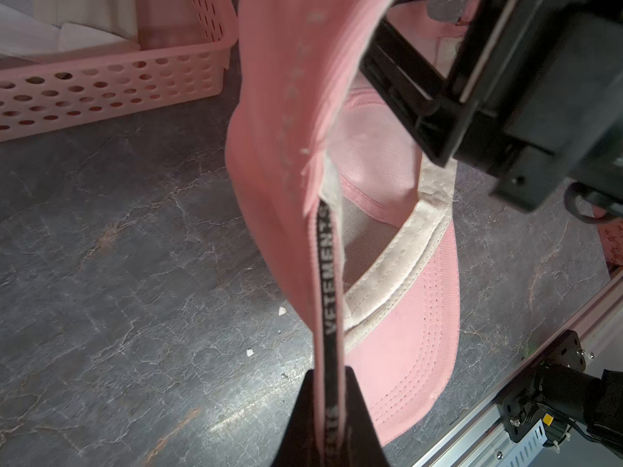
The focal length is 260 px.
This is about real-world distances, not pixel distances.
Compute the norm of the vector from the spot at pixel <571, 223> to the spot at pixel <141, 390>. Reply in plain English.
The actual distance between the spot at pixel <571, 223> and the spot at pixel <141, 390> is close to 66.8 centimetres.
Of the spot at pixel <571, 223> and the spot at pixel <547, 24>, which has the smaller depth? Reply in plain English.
Measured from the camera, the closer of the spot at pixel <571, 223> and the spot at pixel <547, 24> is the spot at pixel <547, 24>.
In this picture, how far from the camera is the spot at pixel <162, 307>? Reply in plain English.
Looking through the camera, the spot at pixel <162, 307> is about 25.3 centimetres away.
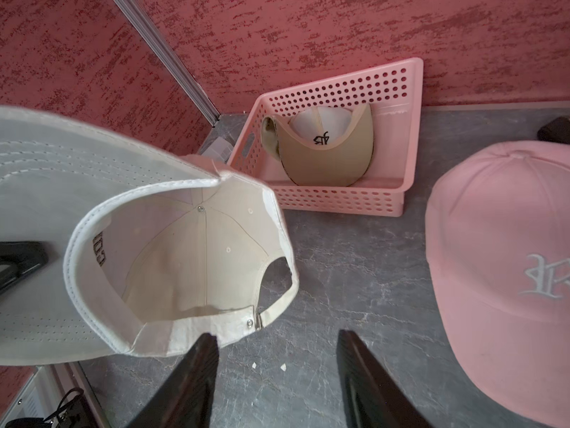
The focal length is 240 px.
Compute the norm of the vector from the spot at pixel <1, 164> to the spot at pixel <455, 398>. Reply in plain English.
The actual distance between the spot at pixel <1, 164> and the spot at pixel <455, 398> is close to 40.7 centimetres.
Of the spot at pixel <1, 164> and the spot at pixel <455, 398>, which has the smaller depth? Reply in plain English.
Measured from the camera, the closer of the spot at pixel <1, 164> and the spot at pixel <455, 398> is the spot at pixel <1, 164>.
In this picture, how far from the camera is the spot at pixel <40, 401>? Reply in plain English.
Looking through the camera, the spot at pixel <40, 401> is about 50.4 centimetres away.
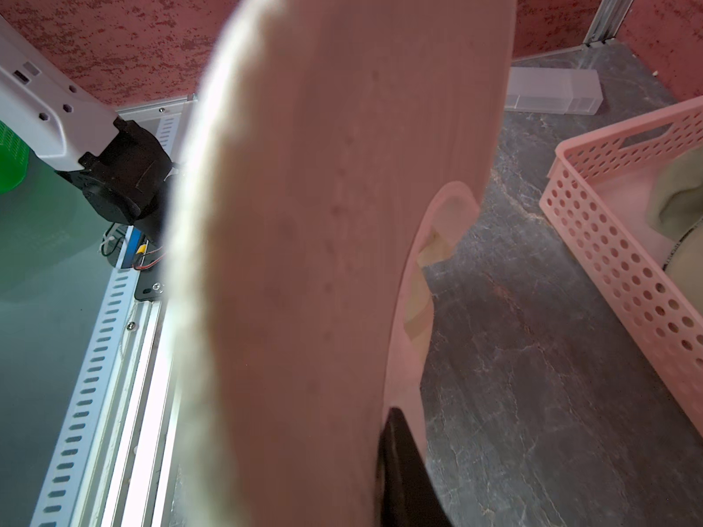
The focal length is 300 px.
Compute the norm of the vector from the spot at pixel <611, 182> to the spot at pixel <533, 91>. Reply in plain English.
The actual distance between the spot at pixel <611, 182> and the spot at pixel <533, 91> is close to 17.4 centimetres.
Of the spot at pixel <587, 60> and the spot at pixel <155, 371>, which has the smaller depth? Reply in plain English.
Measured from the camera, the closer of the spot at pixel <587, 60> and the spot at pixel <155, 371> is the spot at pixel <155, 371>.
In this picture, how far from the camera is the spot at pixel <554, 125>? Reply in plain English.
Looking through the camera, the spot at pixel <554, 125> is about 42.4 centimetres away.
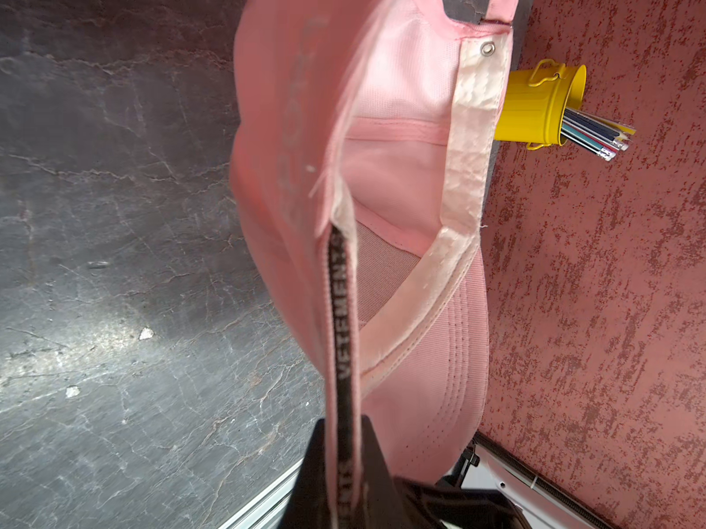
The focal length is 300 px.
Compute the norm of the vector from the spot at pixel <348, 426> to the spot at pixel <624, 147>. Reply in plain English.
The actual distance between the spot at pixel <348, 426> and the spot at pixel <624, 147> is close to 53.3 centimetres.
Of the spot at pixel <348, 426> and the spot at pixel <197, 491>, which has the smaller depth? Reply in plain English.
Measured from the camera, the closer of the spot at pixel <348, 426> and the spot at pixel <197, 491> is the spot at pixel <348, 426>.
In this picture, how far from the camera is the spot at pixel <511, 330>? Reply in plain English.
Looking through the camera, the spot at pixel <511, 330> is about 67.9 centimetres away.
